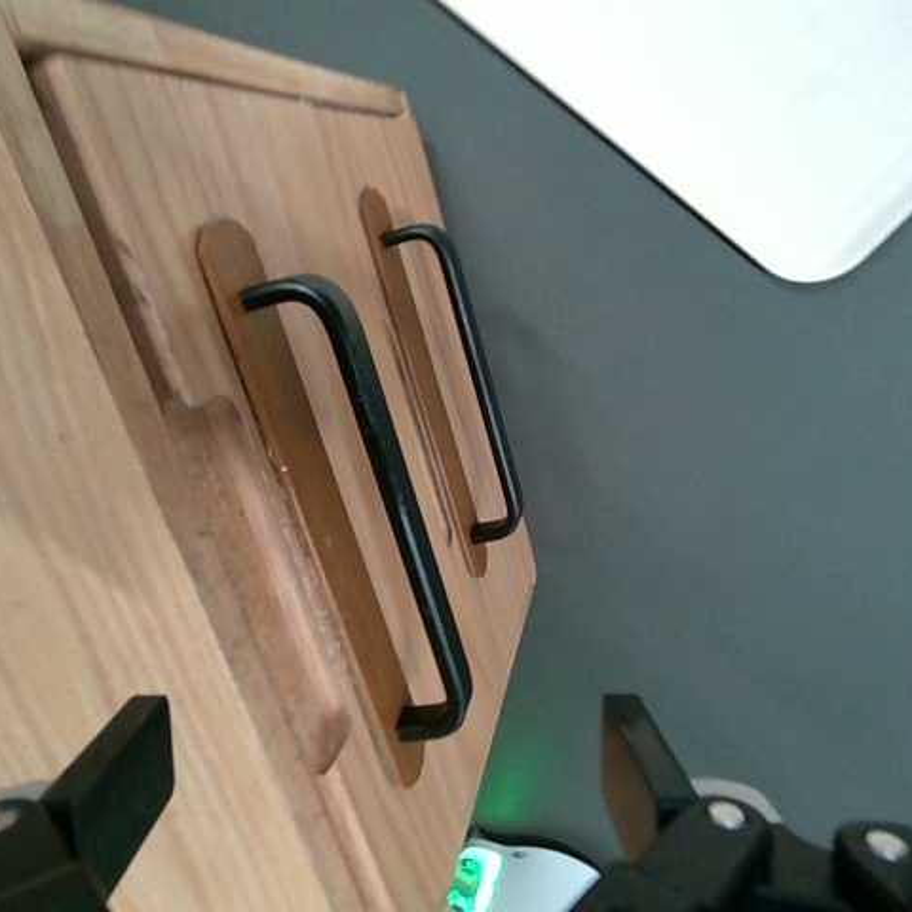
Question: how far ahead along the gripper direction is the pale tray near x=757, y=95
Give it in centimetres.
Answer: 27.1 cm

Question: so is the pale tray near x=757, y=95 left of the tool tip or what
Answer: no

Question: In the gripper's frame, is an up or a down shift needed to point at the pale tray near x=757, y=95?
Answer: up

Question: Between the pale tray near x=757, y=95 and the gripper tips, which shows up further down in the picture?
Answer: the gripper tips

